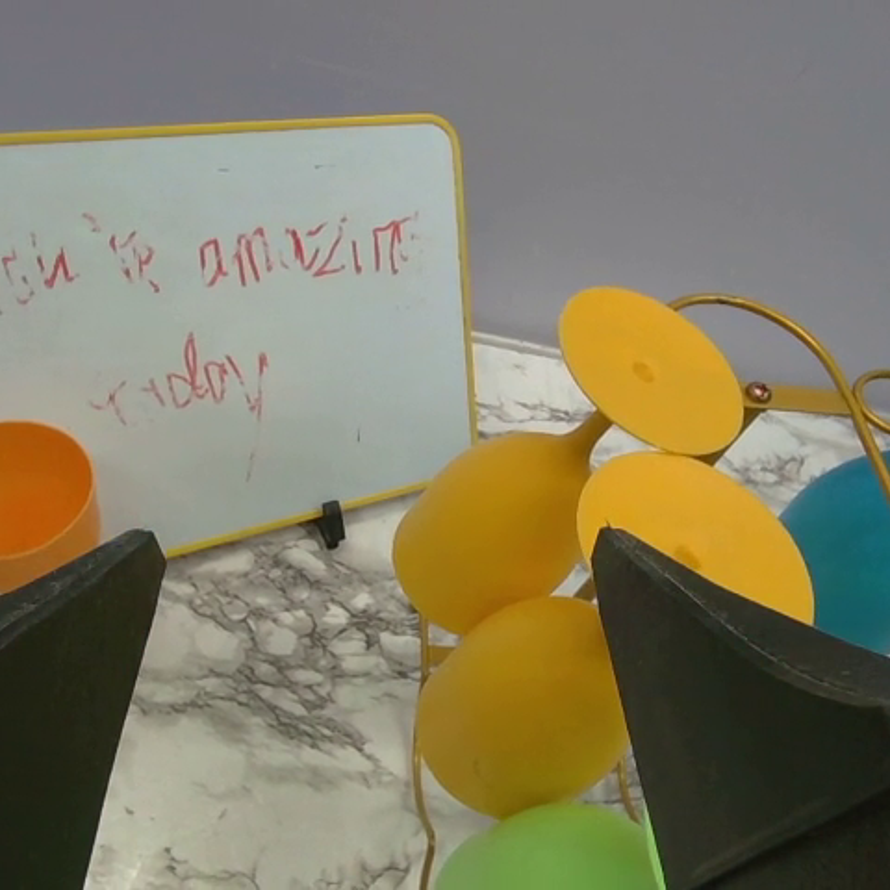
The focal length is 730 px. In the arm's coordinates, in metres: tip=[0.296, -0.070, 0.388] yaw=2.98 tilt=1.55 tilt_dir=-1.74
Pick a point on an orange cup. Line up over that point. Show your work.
Orange cup: at (6, 492)
Spot straight below the gripper: (256, 864)
Offset right in the image: about -0.172 m
Offset up in the image: about 0.164 m
Image right, in the arm's axes = (cos(yaw), sin(yaw)) = (cos(2.98), sin(2.98)) = (-0.987, 0.161)
Image up, in the arm's axes = (-sin(yaw), cos(yaw)) = (-0.161, -0.987)
Move = offset right * image right + offset up * image up = -0.172 * (-0.987, 0.161) + 0.164 * (-0.161, -0.987) = (0.143, -0.190) m
Goal = tip + move = (0.296, -0.070) + (0.143, -0.190) = (0.439, -0.260) m
Length of the move = sqrt(0.143^2 + (-0.190)^2) = 0.238 m
Lined up to begin with (within 0.02 m)? 0.238 >= 0.02, so no
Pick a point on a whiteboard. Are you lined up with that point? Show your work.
Whiteboard: at (228, 305)
Spot straight below the gripper: (256, 864)
Offset right in the image: about -0.068 m
Offset up in the image: about 0.303 m
Image right, in the arm's axes = (cos(yaw), sin(yaw)) = (cos(2.98), sin(2.98)) = (-0.987, 0.161)
Image up, in the arm's axes = (-sin(yaw), cos(yaw)) = (-0.161, -0.987)
Move = offset right * image right + offset up * image up = -0.068 * (-0.987, 0.161) + 0.303 * (-0.161, -0.987) = (0.018, -0.310) m
Goal = tip + move = (0.296, -0.070) + (0.018, -0.310) = (0.314, -0.380) m
Length of the move = sqrt(0.018^2 + (-0.310)^2) = 0.311 m
Lined up (within 0.02 m)? 0.311 >= 0.02, so no
